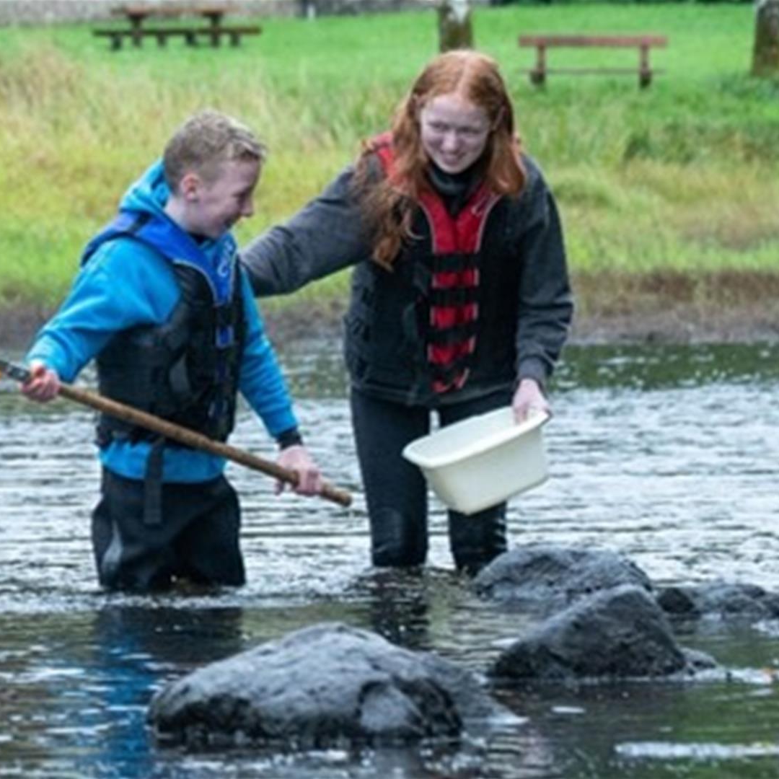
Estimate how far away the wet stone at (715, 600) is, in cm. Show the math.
Opposite edges: (657, 602), (768, 597)
True size ≈ 34.7 cm
Size in the image = sqrt((768 - 657)^2 + (602 - 597)^2) = 111 px
Focal length ≈ 3760 px
Distance = focal length * true size / size in the image = 3760 * 34.7 / 111 = 1175.4 cm
